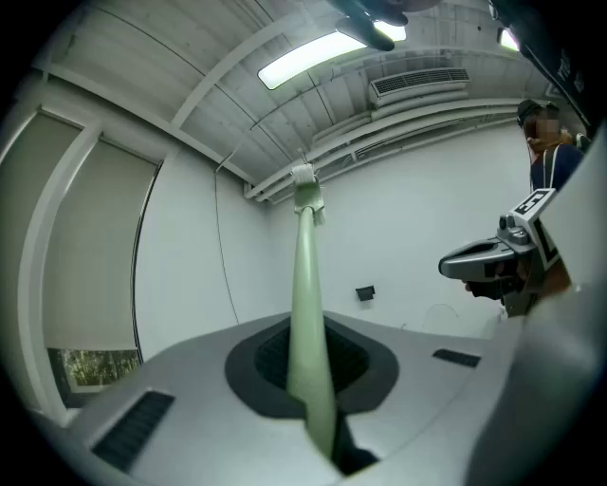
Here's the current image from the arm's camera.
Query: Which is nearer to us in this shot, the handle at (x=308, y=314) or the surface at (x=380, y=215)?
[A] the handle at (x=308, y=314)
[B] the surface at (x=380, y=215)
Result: A
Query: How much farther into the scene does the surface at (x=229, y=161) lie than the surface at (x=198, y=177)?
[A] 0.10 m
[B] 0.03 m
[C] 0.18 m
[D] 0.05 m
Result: C
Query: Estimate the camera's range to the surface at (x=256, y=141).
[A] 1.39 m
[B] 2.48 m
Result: A
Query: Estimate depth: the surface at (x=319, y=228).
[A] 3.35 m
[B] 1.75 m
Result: B
